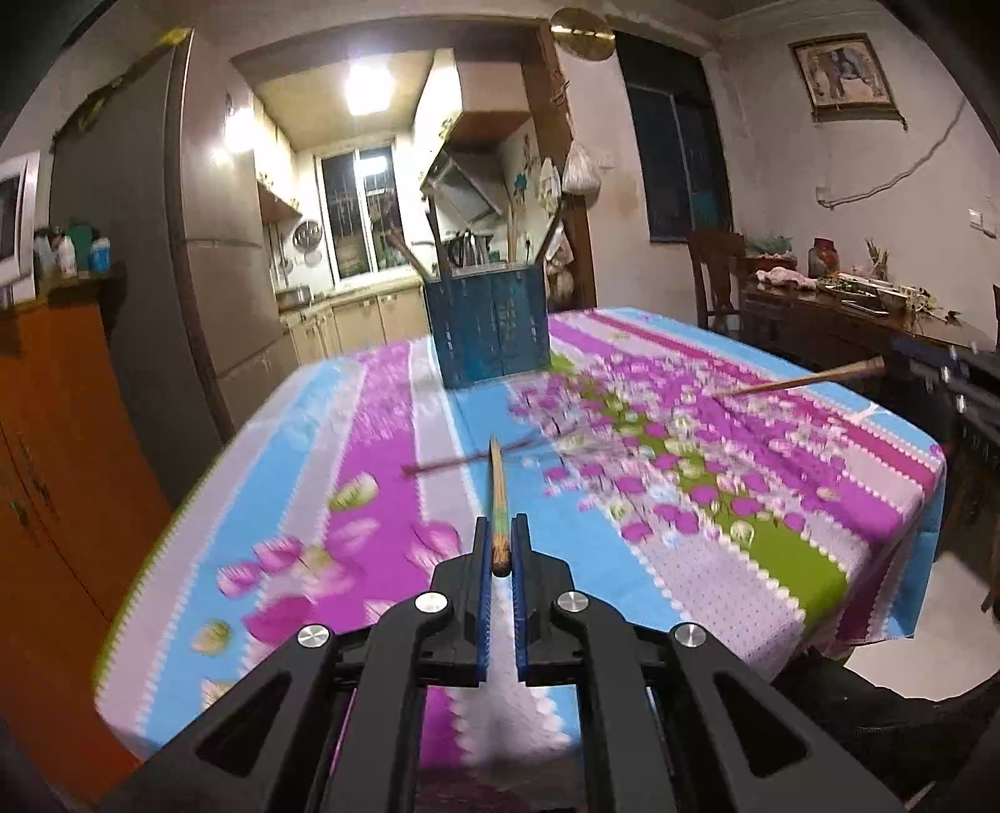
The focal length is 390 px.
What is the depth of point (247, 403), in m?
0.880
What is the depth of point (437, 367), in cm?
59.6
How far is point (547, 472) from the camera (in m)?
0.295
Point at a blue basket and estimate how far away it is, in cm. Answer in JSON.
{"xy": [487, 314], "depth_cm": 45.4}
